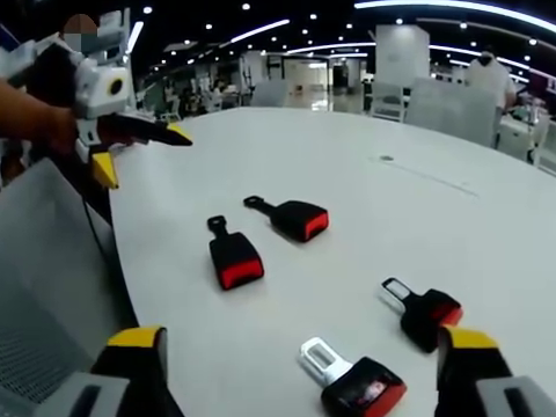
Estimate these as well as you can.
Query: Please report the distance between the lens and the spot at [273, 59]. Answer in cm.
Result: 574.0 centimetres.
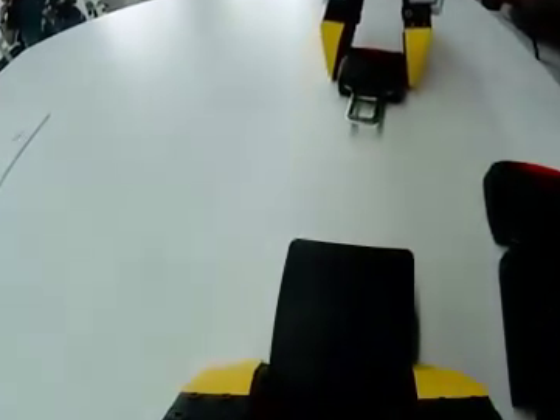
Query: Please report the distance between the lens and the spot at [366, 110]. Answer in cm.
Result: 21.9 centimetres.
